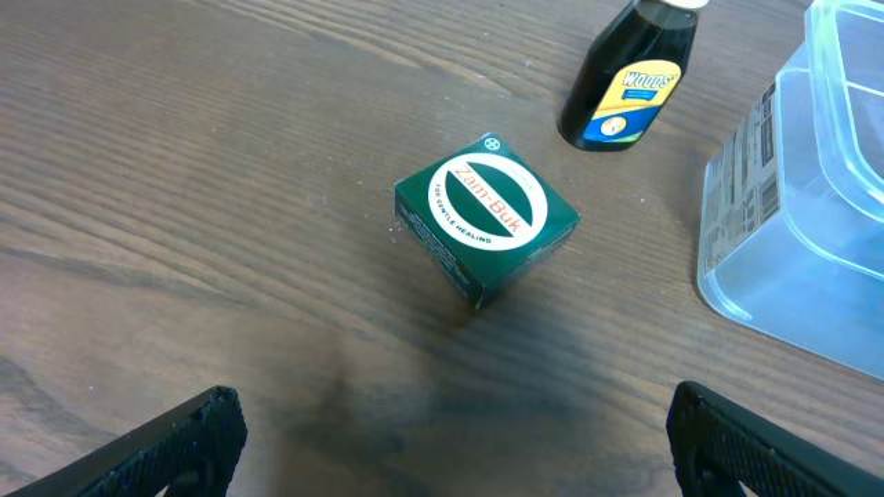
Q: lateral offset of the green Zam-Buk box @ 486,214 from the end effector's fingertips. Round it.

Right by 2 centimetres

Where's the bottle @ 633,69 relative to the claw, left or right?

Right

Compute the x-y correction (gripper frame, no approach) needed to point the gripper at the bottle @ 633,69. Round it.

Right by 9 centimetres, up by 5 centimetres

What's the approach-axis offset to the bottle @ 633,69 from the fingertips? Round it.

~17 centimetres

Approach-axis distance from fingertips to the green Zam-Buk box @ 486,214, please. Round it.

~12 centimetres

